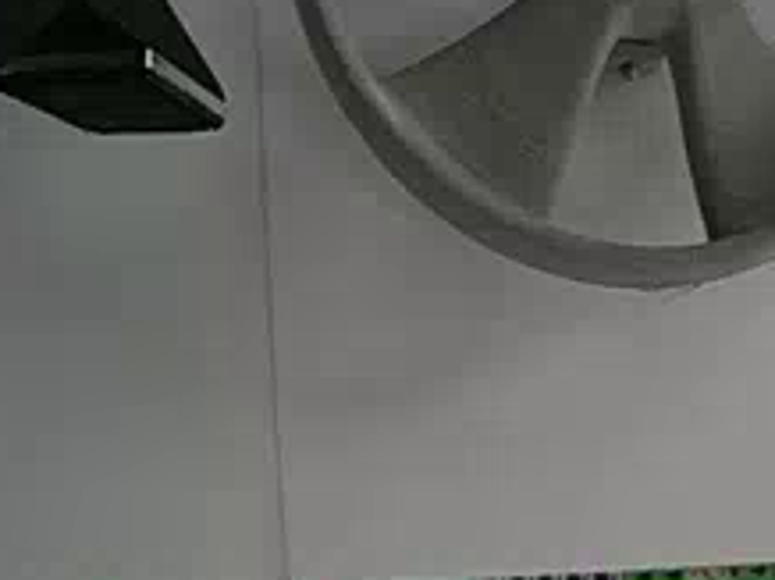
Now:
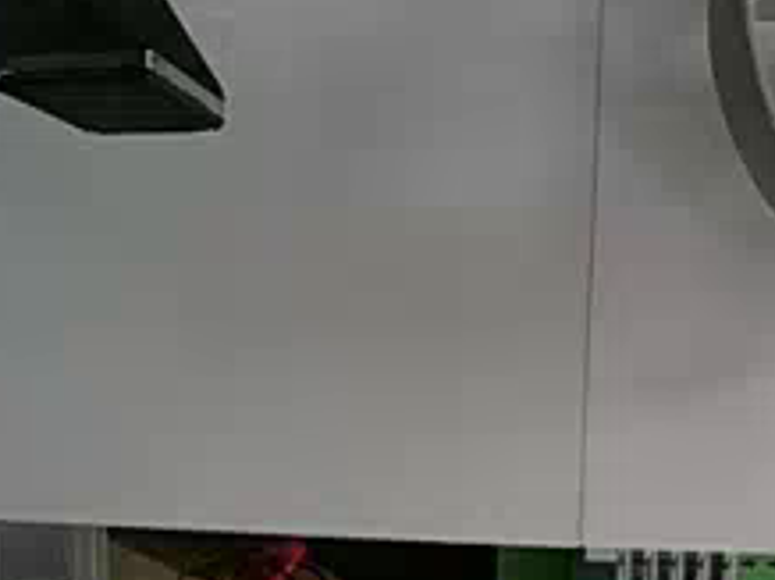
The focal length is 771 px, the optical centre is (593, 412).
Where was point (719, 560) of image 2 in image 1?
[604, 577]
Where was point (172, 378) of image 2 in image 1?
out of view
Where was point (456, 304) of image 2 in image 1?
[116, 327]
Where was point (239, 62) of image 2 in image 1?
out of view
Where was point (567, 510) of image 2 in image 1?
[266, 551]
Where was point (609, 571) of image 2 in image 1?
out of view
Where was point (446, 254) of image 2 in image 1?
[98, 271]
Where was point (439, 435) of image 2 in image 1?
[110, 479]
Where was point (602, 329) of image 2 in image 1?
[287, 342]
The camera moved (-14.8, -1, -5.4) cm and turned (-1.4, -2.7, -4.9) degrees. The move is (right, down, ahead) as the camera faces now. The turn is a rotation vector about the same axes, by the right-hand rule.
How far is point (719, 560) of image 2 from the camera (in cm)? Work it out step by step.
Match in image 1: (604, 577)
Lens distortion: small
Without the rotation = (604, 577) rotated by (1.4, 2.7, 4.9) degrees = (627, 560)
Parallax in x = 627 - 719 = -92 px
Pixels from centre = 627 - 593 = 34 px
Depth = (focal length · move right - pixels from centre · move ahead) / parallax = (771 · (-14.8) - 34 · (-5.4)) / (-92) = (-11410.8 - (-183.6)) / (-92) = -11227.2 / (-92) = 122.0 cm
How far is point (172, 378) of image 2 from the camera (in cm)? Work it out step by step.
Match in image 1: out of view, so can't triangulate
Estimated depth ≈ 47.9 cm
